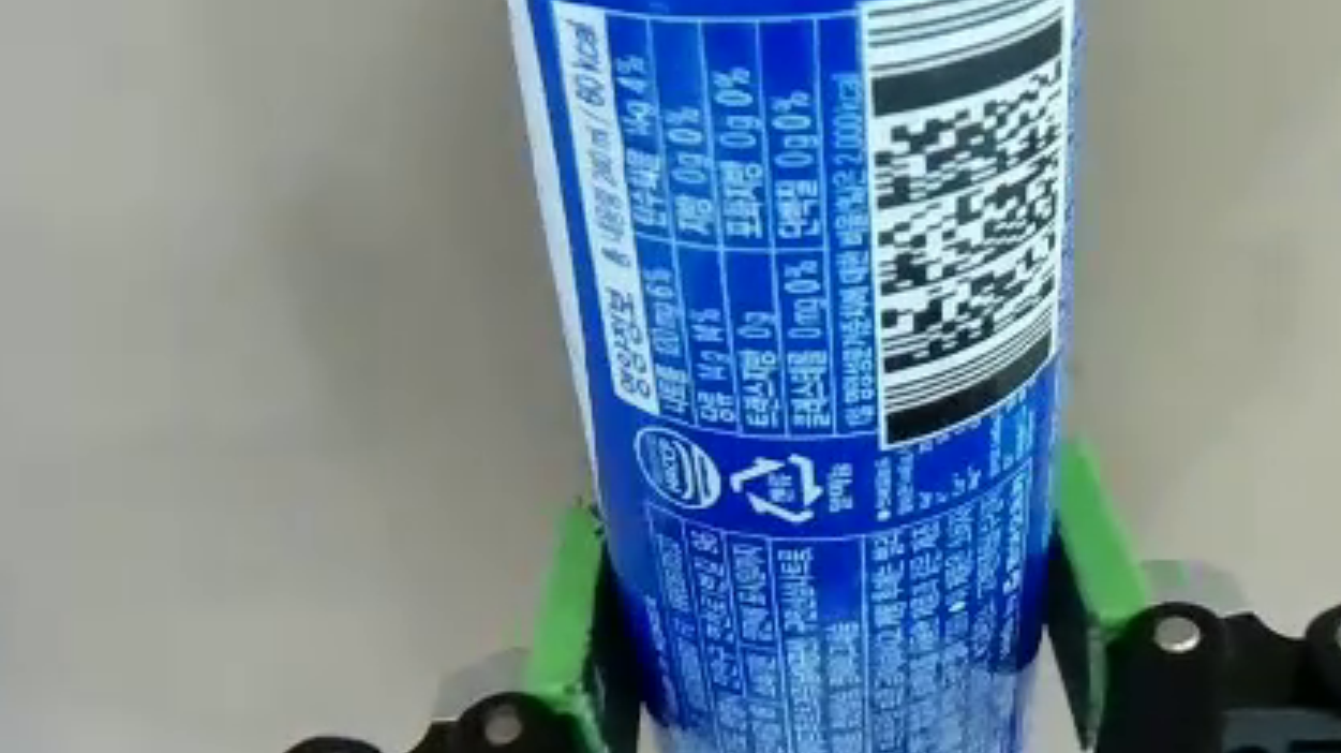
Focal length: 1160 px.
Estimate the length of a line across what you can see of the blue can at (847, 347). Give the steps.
True span ≈ 4.9 cm
Edge pixels: (570, 347), (1069, 347)
Apparent span = 1069 - 570 = 499 px
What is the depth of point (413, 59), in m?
0.14
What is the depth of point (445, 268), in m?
0.15
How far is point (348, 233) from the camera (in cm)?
14.8
